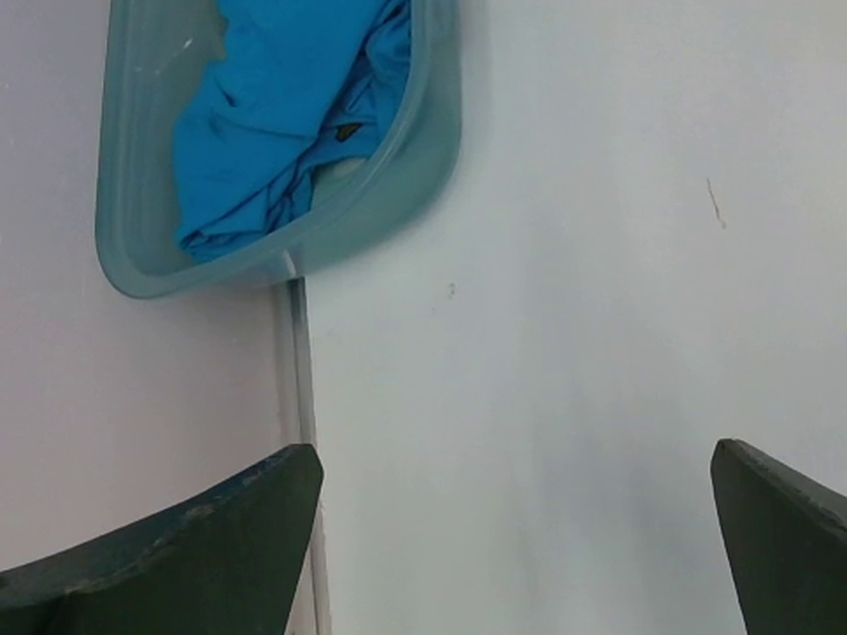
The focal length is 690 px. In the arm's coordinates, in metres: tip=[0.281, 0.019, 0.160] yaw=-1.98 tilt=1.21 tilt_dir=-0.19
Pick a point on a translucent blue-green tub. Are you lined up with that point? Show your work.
Translucent blue-green tub: at (430, 139)
Where the gripper would land if lowered straight down: (704, 506)
Error right in the picture ≈ -0.109 m
Error up in the picture ≈ 0.182 m
Picture right, in the arm's axes = (cos(yaw), sin(yaw)) = (cos(-1.98), sin(-1.98)) = (-0.398, -0.917)
Picture up, in the arm's axes = (-sin(yaw), cos(yaw)) = (0.917, -0.398)
Move = error right × picture right + error up × picture up = -0.109 × (-0.398, -0.917) + 0.182 × (0.917, -0.398) = (0.210, 0.028) m
New position = tip + move = (0.281, 0.019) + (0.210, 0.028) = (0.491, 0.047) m
Length of the move = √(0.210² + 0.028²) = 0.212 m
Lined up (within 0.02 m)? 0.212 ≥ 0.02, so no
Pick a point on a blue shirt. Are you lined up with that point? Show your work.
Blue shirt: at (286, 76)
Where the gripper would land if lowered straight down: (704, 506)
Error right in the picture ≈ -0.208 m
Error up in the picture ≈ 0.253 m
Picture right, in the arm's axes = (cos(yaw), sin(yaw)) = (cos(-1.98), sin(-1.98)) = (-0.398, -0.917)
Picture up, in the arm's axes = (-sin(yaw), cos(yaw)) = (0.917, -0.398)
Move = error right × picture right + error up × picture up = -0.208 × (-0.398, -0.917) + 0.253 × (0.917, -0.398) = (0.315, 0.090) m
New position = tip + move = (0.281, 0.019) + (0.315, 0.090) = (0.596, 0.109) m
Length of the move = √(0.315² + 0.090²) = 0.328 m
Lined up (within 0.02 m)? 0.328 ≥ 0.02, so no
